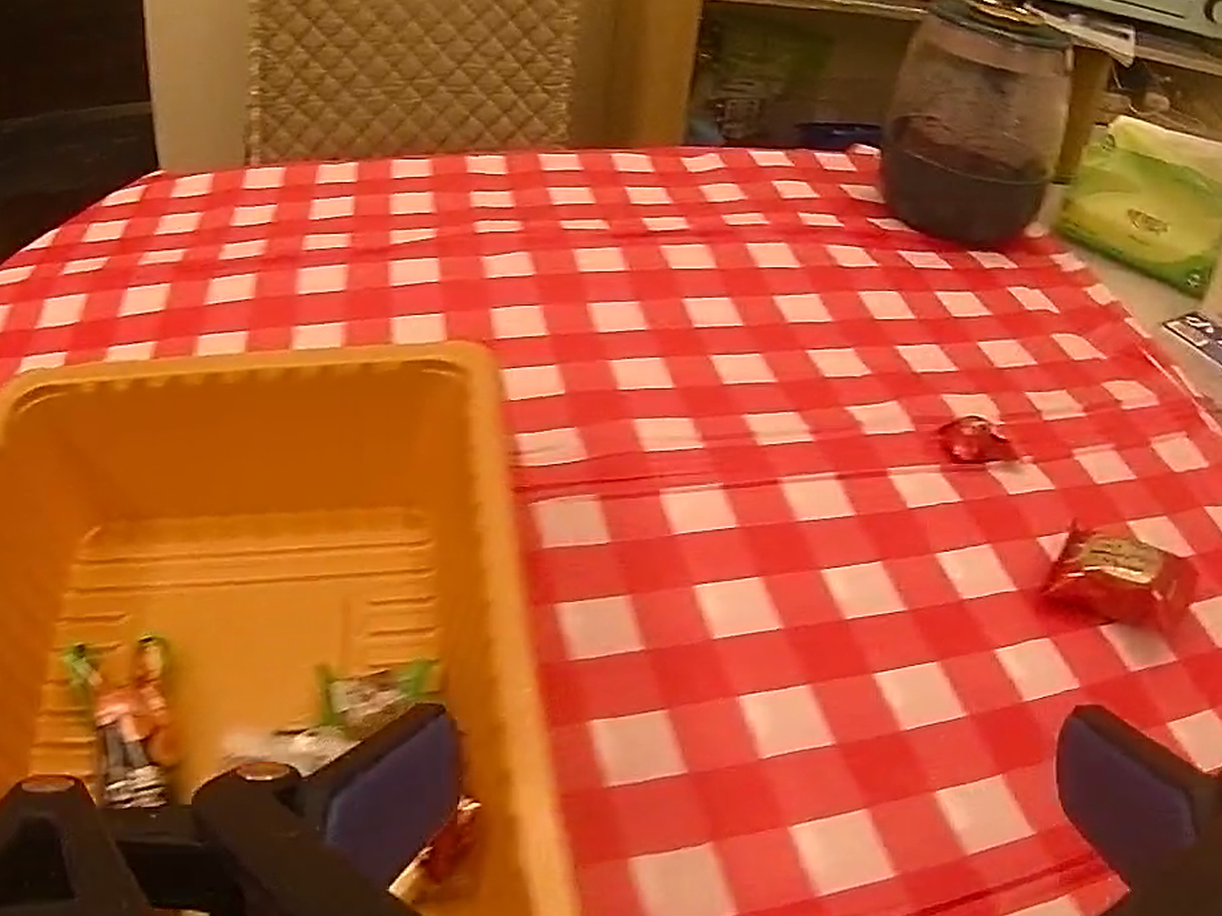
**Question:** Does the larger red packet have a width smaller than 0.7 in?
a) Yes b) No
**Answer:** b

**Question:** To reach the yellow plastic tray at (x=508, y=565), which way would the small red candy need to slide across the image, right or left?
a) right b) left
**Answer:** b

**Question:** With the wrist camera held in place, toward which side should the larger red packet be moved to centre it horizontally in the image?
a) left b) right
**Answer:** a

